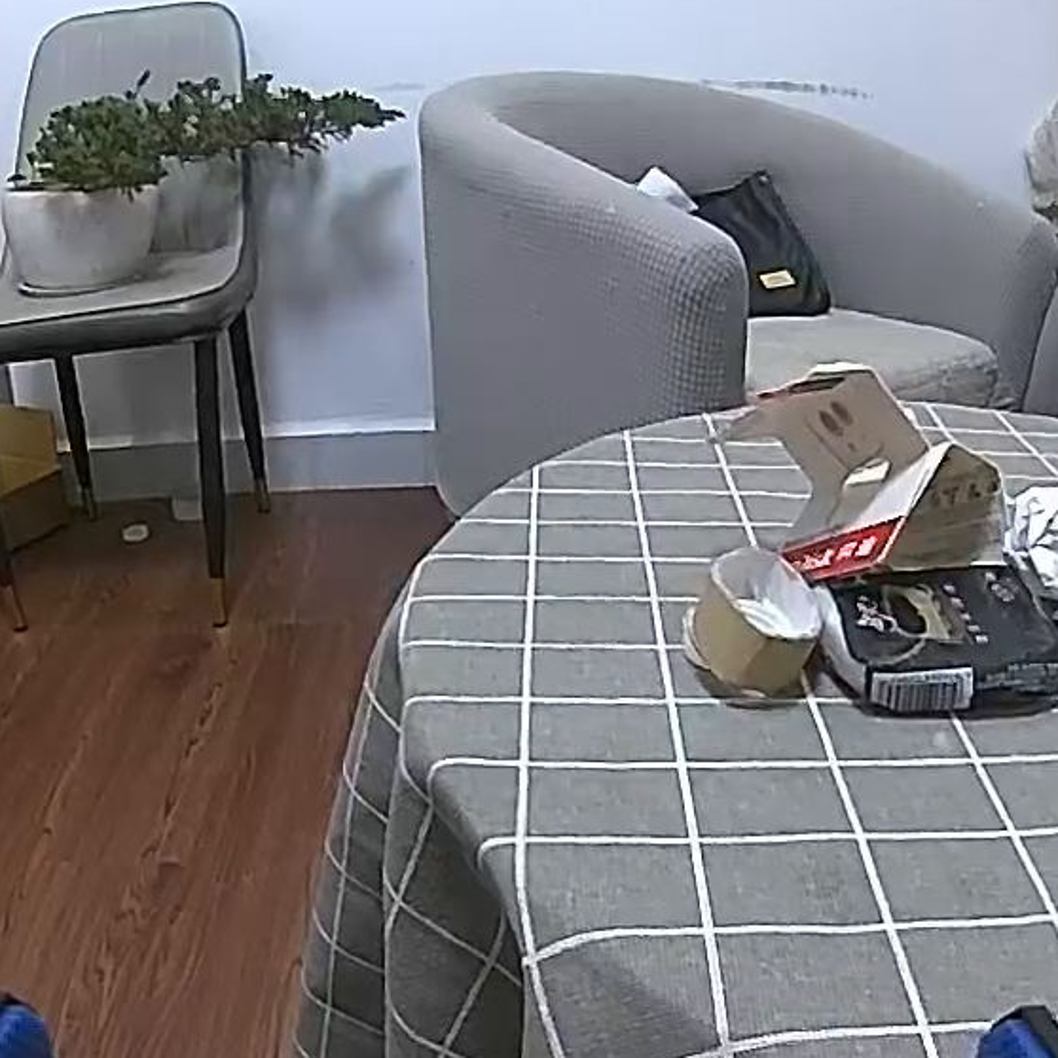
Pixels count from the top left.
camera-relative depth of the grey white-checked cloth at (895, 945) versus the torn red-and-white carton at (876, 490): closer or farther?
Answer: closer
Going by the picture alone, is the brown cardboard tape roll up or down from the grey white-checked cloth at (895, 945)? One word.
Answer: up
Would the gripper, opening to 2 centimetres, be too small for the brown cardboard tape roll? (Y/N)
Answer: Y.
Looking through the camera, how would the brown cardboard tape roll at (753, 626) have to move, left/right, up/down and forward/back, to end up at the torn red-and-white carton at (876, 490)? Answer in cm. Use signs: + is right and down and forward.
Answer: [4.7, -4.5, 3.1]
